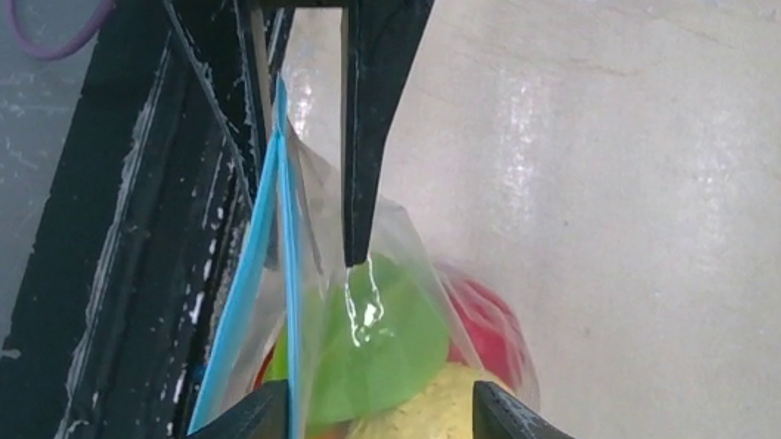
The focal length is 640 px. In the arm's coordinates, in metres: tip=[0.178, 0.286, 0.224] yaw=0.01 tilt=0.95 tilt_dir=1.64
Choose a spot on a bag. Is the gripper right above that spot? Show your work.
Bag: pixel (381, 336)
Going straight down, the gripper lands at: (400, 380)
Offset right in the picture ≈ -0.006 m
Offset up in the picture ≈ 0.015 m
Picture right, in the arm's axes = (cos(yaw), sin(yaw)) = (cos(0.01), sin(0.01)) = (1.000, 0.010)
Picture up, in the arm's axes = (-sin(yaw), cos(yaw)) = (-0.010, 1.000)
Move = offset right × picture right + offset up × picture up = -0.006 × (1.000, 0.010) + 0.015 × (-0.010, 1.000) = (-0.006, 0.015) m
New position = tip + move = (0.178, 0.286) + (-0.006, 0.015) = (0.172, 0.301) m
Distance to move = √((-0.006)² + 0.015²) = 0.016 m
Lined up (within 0.02 m)? 0.016 < 0.02, so yes
